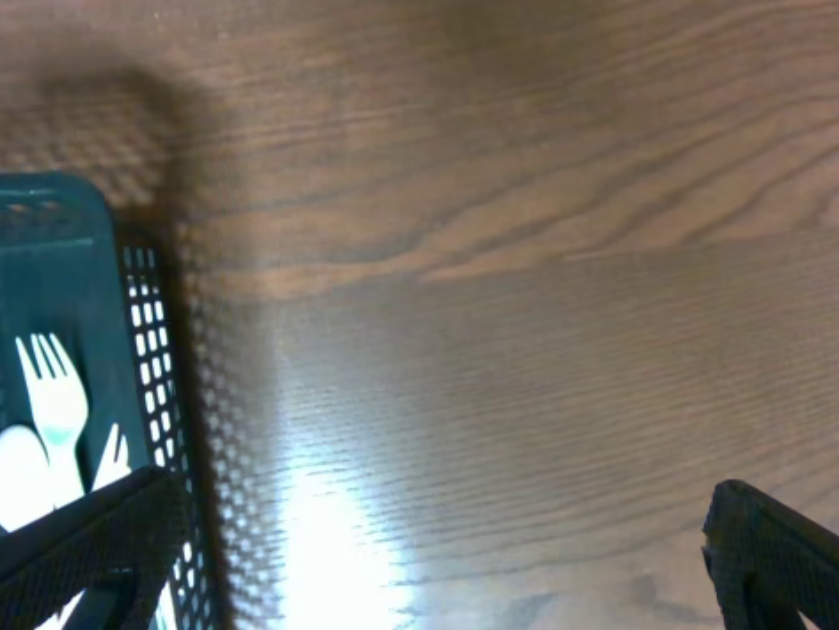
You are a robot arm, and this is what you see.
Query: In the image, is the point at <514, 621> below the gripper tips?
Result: Yes
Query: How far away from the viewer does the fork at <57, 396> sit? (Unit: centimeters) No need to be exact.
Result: About 28cm
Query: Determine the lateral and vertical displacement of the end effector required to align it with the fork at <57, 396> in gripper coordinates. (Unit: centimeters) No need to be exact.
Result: 19cm to the left, then 8cm down
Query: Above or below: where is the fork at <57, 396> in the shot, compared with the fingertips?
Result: Above
